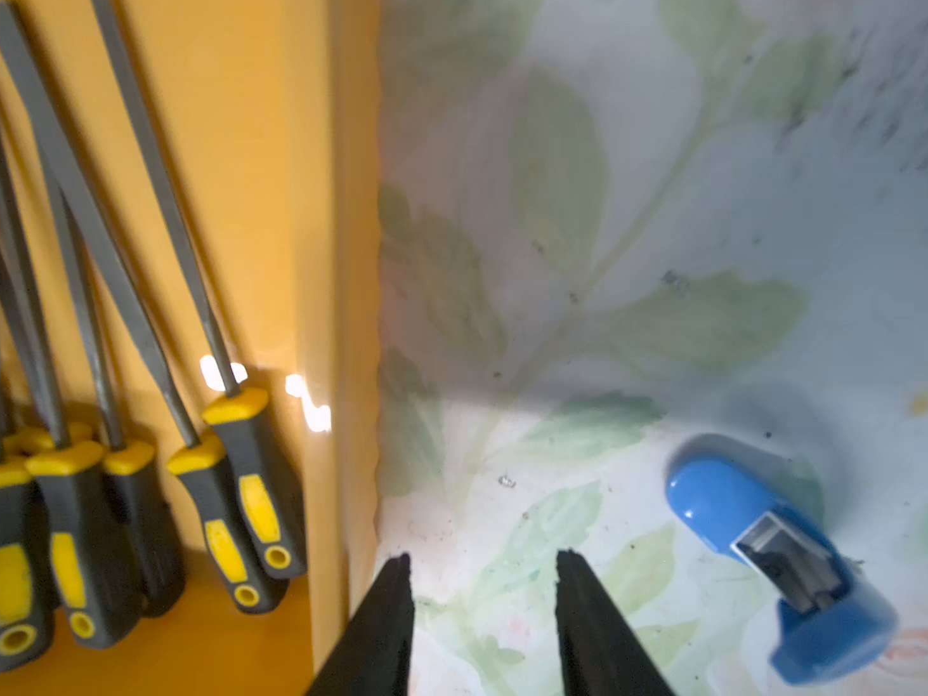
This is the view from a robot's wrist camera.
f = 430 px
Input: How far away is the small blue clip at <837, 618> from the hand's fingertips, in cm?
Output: 8
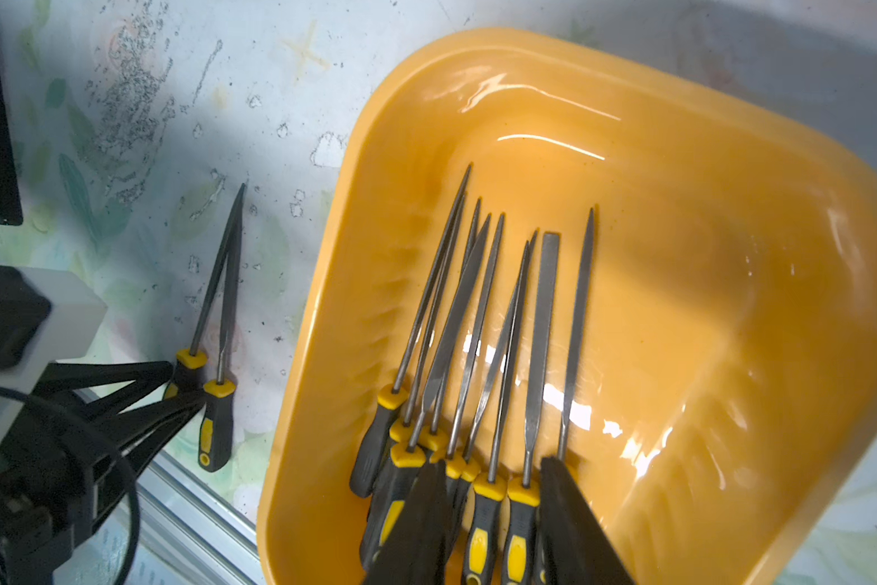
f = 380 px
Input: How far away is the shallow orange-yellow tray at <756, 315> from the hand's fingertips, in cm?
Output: 12
